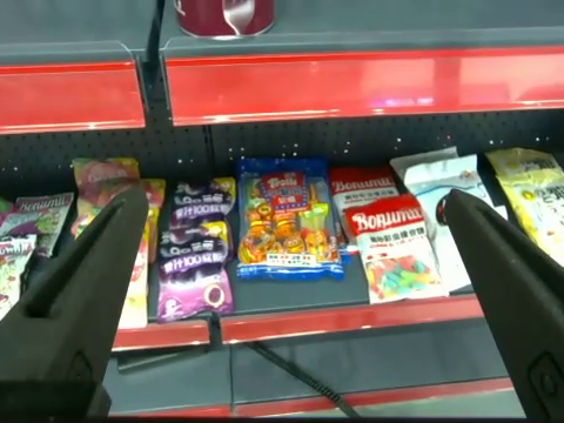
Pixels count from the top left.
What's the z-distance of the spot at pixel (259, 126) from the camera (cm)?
68 cm, roughly.
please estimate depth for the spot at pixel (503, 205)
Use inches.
The depth is 28 in.
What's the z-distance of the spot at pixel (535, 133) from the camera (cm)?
77 cm from the camera.
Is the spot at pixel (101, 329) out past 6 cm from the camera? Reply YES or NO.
YES.
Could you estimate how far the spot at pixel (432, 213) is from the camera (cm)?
Somewhere near 64 cm.
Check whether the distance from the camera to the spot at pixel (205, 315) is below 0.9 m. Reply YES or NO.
YES.
